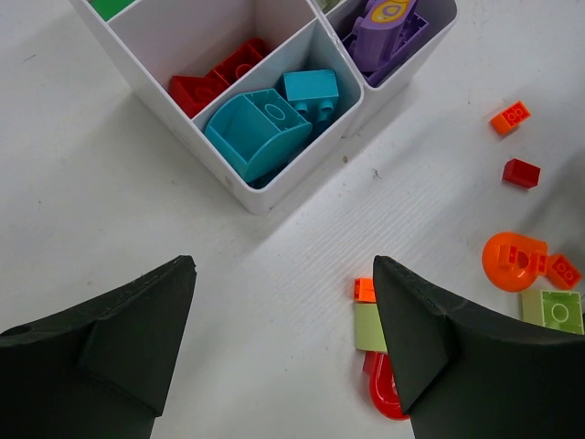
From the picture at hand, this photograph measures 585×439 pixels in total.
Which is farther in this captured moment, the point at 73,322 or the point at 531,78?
the point at 531,78

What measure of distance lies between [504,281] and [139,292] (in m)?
0.267

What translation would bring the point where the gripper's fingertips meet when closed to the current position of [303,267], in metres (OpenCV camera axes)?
(0.012, 0.015, 0.113)

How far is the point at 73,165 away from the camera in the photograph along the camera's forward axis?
0.258 meters

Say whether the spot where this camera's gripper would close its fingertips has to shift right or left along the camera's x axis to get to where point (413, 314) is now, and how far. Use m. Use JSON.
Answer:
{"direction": "right", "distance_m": 0.039}

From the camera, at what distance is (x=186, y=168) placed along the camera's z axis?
26.7 cm

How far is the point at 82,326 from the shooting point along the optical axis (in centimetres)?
7.7

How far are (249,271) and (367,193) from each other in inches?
4.28

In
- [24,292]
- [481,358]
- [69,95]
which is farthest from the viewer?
[69,95]

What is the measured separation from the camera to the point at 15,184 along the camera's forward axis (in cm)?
25.1

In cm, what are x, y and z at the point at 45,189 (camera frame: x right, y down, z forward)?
(-17.8, -2.5, 25.3)

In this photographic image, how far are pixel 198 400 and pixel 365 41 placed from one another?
24.5 centimetres

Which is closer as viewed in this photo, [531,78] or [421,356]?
[421,356]

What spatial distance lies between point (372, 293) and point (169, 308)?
0.531 ft

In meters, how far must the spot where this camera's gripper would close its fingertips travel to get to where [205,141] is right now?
0.078

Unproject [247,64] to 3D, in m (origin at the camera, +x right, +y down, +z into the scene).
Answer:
(-0.033, -0.109, 0.243)

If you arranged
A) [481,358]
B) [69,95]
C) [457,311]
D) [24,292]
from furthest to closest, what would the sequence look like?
1. [69,95]
2. [24,292]
3. [457,311]
4. [481,358]

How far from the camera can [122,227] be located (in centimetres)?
25.4

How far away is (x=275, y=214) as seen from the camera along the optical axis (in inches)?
10.52

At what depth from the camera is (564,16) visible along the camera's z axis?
334 millimetres

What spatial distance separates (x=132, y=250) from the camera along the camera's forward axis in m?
0.251

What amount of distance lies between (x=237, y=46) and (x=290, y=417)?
0.844ft

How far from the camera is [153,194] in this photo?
0.854 ft

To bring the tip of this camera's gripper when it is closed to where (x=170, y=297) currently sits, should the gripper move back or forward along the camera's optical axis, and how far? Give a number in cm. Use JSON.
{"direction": "back", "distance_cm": 2.8}

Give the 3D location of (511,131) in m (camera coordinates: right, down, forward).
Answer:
(0.185, -0.080, 0.303)

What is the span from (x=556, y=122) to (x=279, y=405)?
0.328 metres
